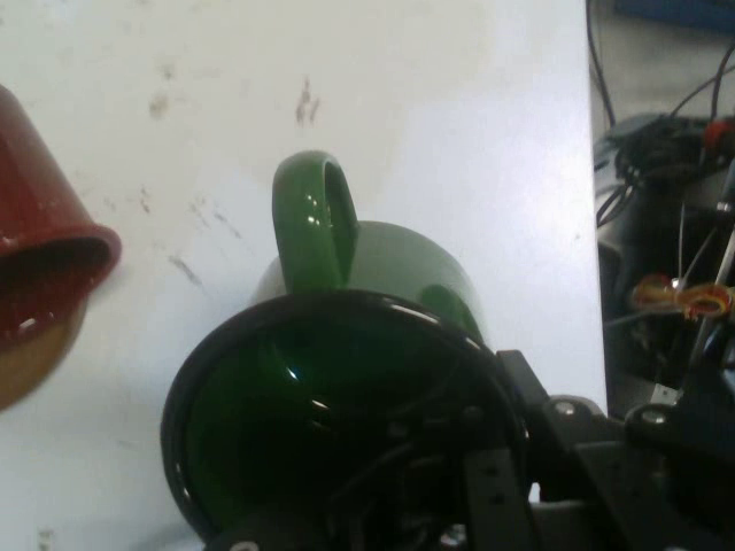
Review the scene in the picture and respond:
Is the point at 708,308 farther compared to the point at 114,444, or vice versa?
the point at 708,308

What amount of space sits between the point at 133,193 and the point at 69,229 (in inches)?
4.40

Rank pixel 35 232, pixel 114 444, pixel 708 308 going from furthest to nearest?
pixel 708 308 > pixel 114 444 > pixel 35 232

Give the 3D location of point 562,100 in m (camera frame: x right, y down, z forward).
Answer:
(0.105, -0.095, 0.380)

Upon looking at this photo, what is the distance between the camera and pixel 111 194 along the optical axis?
1.258 feet

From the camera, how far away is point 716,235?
2.114ft

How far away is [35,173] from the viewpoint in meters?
0.29

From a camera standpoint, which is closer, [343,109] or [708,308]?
[343,109]

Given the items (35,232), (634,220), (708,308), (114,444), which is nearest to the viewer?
(35,232)

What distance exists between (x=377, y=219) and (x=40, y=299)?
6.80 inches

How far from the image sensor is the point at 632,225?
736mm

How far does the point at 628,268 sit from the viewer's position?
732 millimetres

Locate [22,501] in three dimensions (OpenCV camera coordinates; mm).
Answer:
(-186, 122, 377)

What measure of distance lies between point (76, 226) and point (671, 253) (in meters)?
0.57

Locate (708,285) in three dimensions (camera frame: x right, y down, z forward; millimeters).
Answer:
(301, 9, 622)

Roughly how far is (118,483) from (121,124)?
0.642 feet

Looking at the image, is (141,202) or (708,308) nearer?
(141,202)

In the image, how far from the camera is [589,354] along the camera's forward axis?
0.37 meters

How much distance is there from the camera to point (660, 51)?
94.0 centimetres

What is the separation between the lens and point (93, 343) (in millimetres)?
380

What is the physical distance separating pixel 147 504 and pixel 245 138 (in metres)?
0.20

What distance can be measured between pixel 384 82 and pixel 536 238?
12.0 centimetres

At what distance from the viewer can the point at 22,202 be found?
0.888ft
